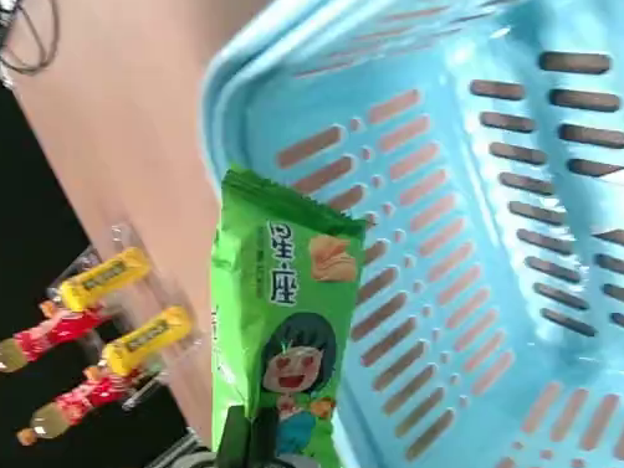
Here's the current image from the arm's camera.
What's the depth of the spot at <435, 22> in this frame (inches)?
9.5 inches.

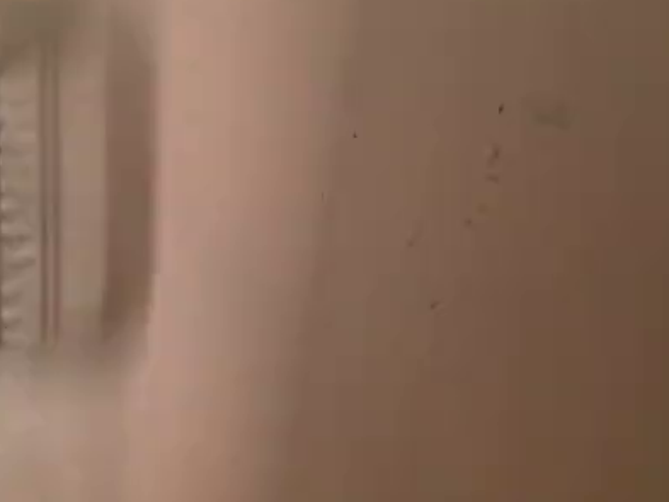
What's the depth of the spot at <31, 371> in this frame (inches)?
23.3 inches.

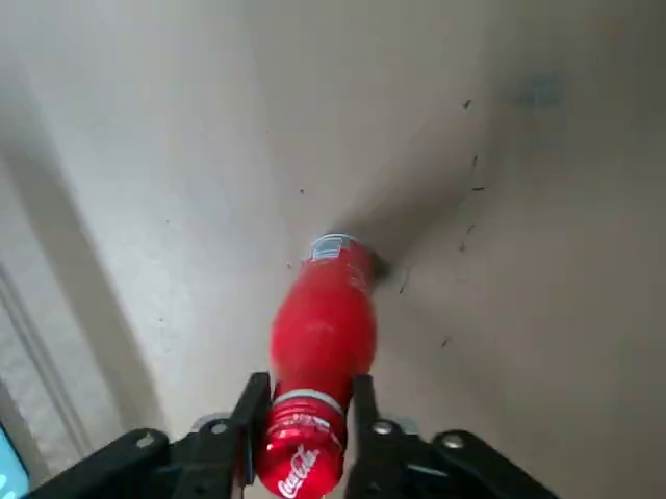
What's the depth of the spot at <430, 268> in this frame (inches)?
11.4 inches.

